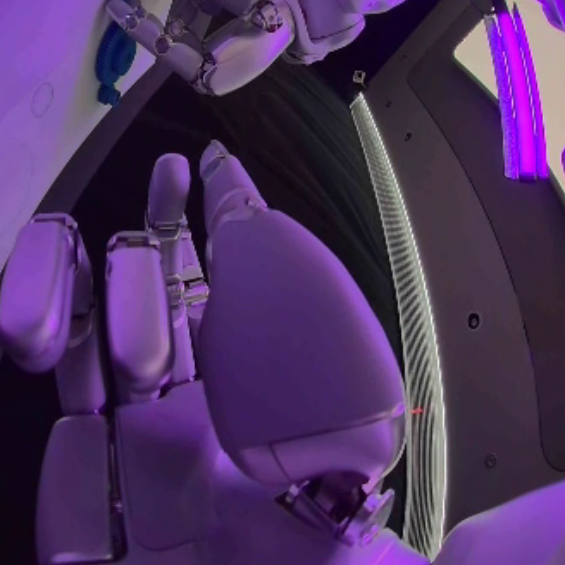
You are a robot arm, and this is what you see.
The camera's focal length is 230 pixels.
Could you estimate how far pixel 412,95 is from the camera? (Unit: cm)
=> 199.0 centimetres
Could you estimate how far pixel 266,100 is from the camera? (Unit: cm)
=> 117.4 centimetres
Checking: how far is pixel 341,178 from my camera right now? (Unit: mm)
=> 1617 millimetres
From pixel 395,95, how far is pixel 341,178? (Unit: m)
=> 1.484 metres
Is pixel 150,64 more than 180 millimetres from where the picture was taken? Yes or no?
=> Yes
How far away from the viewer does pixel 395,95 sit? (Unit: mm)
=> 2171 millimetres
